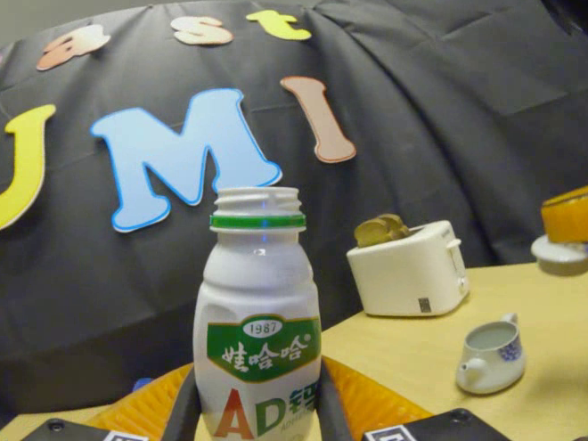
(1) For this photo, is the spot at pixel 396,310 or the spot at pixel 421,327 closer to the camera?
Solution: spot at pixel 421,327
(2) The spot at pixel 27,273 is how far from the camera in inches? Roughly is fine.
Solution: 14
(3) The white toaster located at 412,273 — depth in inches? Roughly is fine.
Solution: 19
